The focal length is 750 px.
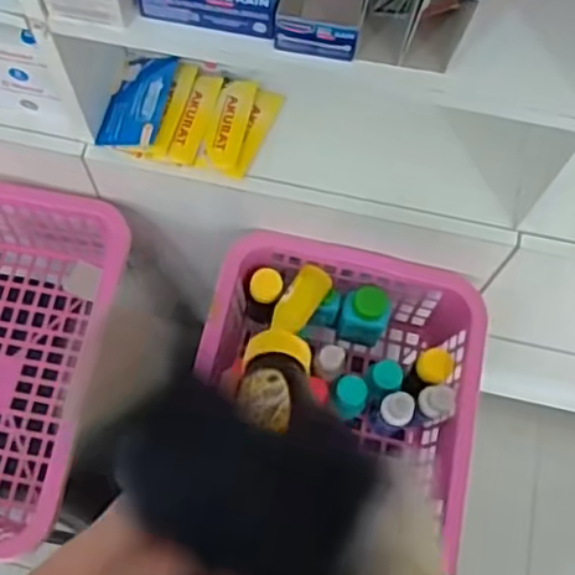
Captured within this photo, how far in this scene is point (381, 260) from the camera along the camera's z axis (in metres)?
0.900

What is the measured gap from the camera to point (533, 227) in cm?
78.0

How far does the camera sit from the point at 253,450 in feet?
1.307

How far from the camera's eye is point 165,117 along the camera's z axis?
2.695 feet

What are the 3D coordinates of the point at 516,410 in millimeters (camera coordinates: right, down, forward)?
(429, 229, 1470)

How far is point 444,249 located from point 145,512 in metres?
0.647

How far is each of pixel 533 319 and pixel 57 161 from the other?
2.027 ft

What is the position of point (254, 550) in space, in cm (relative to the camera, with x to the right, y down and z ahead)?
(-1.7, 13.2, 39.3)

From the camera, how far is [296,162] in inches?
36.10

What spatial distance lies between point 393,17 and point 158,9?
0.202 m

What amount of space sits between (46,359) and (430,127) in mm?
563

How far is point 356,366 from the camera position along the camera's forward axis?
1004mm

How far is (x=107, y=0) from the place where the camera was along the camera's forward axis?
0.598m

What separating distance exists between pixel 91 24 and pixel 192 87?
0.212 m

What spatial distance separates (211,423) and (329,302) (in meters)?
0.580

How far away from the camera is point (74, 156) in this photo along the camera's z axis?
2.837 ft

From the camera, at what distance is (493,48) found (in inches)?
27.17

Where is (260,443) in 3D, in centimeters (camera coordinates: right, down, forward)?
(-1.5, 8.0, 40.0)

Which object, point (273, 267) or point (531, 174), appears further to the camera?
point (273, 267)
